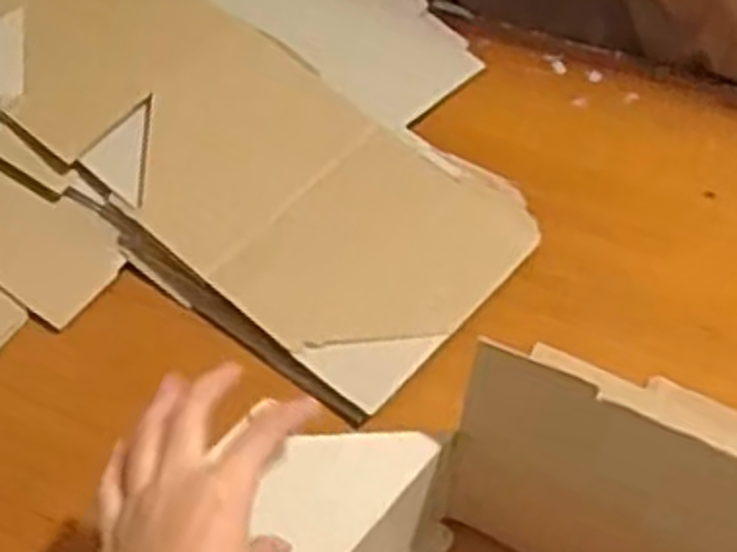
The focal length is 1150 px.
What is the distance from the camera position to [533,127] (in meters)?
0.846

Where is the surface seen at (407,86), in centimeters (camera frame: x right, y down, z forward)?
(2.7, -14.3, 85.8)

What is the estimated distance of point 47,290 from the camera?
734mm

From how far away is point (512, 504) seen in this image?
2.140ft

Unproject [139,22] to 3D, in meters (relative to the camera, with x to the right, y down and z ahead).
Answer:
(-0.168, -0.184, 0.813)

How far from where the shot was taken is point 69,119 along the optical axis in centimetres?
77.7

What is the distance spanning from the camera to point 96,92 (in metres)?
0.788

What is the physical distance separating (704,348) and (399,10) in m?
0.349

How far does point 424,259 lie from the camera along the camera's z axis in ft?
2.455

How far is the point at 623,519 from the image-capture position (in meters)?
0.649

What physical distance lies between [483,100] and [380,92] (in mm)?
77

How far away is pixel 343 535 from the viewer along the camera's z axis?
54.3cm

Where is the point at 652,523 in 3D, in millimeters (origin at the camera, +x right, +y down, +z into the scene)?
(152, 134, 646)

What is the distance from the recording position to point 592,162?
32.59 inches

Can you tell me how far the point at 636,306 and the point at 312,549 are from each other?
31.6cm
